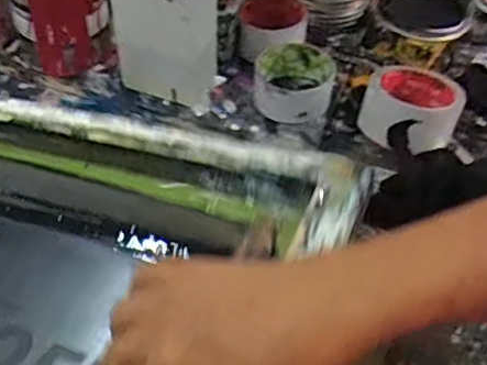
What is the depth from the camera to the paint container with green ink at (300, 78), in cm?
68.7
